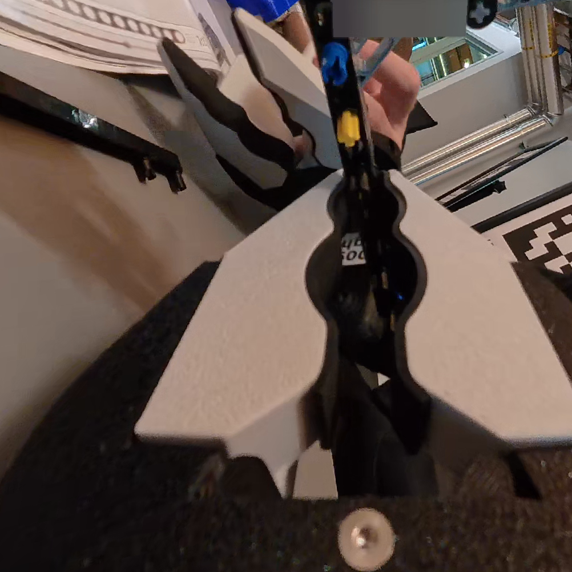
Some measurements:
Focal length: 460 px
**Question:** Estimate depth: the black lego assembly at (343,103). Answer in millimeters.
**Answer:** 103 mm from the camera.

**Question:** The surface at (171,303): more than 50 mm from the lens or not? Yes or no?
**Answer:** Yes

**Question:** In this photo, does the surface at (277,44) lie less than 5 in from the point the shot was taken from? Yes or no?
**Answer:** No

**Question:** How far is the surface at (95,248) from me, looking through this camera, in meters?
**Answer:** Maybe 0.149 m.

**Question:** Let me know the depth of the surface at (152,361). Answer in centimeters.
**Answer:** 8.3 cm from the camera.

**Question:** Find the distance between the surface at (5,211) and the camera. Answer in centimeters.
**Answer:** I'd say 12.4 cm.

